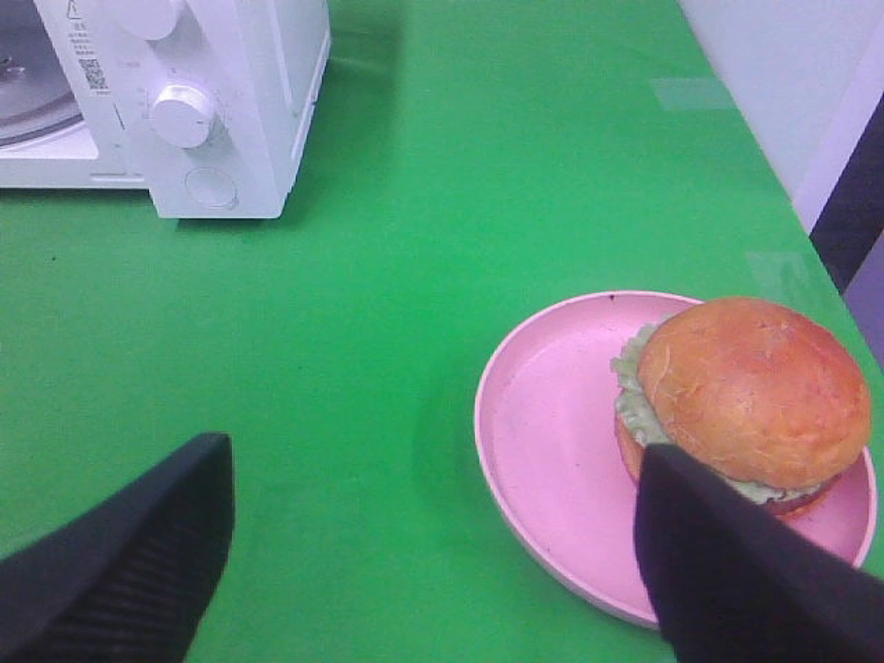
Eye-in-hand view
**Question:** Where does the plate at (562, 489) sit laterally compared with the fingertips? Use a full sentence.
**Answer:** Seen from the wrist camera, the plate at (562, 489) is offset from the fingertips by 7.2 centimetres right.

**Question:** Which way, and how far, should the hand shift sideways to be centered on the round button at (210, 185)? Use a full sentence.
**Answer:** The sideways correction needed to align the end effector with the round button at (210, 185) is 15.6 centimetres left.

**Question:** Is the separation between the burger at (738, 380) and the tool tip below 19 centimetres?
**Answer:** Nope

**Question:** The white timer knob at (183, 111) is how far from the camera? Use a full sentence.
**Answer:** The depth of the white timer knob at (183, 111) is 43.4 centimetres.

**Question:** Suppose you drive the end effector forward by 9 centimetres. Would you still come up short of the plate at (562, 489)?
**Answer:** Yep

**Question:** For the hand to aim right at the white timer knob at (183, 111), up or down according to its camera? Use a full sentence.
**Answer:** Seen from the hand camera, aiming at the white timer knob at (183, 111) calls for a shift up.

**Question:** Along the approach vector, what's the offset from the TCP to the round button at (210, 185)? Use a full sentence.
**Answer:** The fingertips would draw even with the round button at (210, 185) after a forward move of 39.3 centimetres.

